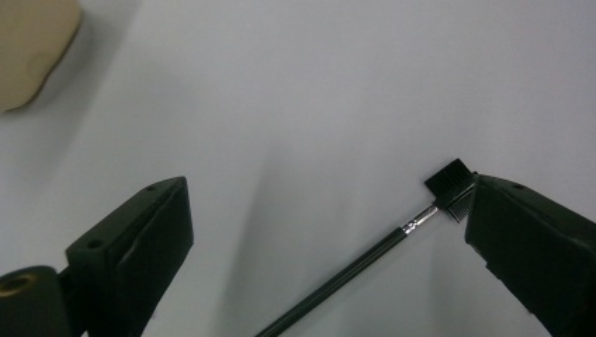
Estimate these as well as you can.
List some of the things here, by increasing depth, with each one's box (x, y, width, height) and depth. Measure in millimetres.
1. beige object: [0, 0, 82, 112]; 147 mm
2. black eyebrow brush: [256, 159, 219, 178]; 155 mm

